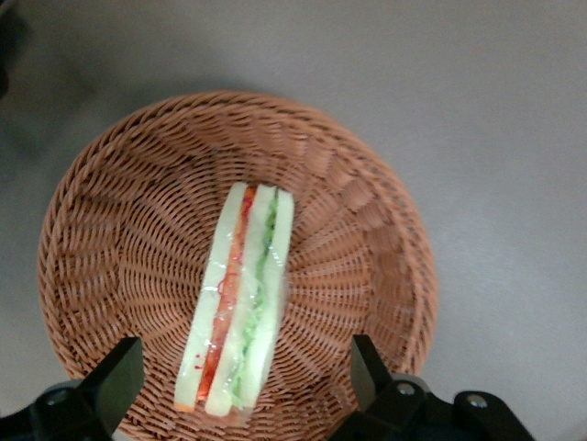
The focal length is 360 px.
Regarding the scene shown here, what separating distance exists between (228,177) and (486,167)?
20.5 centimetres

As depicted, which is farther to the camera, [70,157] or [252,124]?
[70,157]

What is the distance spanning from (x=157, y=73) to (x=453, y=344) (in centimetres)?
33.7

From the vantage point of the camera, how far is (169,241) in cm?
29.8

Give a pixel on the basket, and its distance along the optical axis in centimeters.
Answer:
(368, 239), 27.9 centimeters

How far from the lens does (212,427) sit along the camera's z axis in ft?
0.99

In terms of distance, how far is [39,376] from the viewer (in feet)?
1.13

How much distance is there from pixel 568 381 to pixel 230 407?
29.6cm

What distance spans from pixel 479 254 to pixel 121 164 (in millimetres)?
290

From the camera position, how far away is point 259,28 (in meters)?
0.28

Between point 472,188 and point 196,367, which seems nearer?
point 196,367

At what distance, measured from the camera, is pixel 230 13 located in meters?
0.27

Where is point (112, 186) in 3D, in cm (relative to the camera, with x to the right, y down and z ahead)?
(-13.9, -3.0, 26.8)

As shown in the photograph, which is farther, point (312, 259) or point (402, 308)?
point (312, 259)

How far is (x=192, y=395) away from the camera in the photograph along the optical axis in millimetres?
190

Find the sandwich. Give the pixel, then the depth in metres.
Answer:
[240, 308], 0.218 metres

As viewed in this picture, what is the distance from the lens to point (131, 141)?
0.25m

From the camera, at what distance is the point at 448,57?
10.56 inches

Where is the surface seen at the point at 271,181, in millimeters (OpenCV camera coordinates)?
(-19, -34, 281)
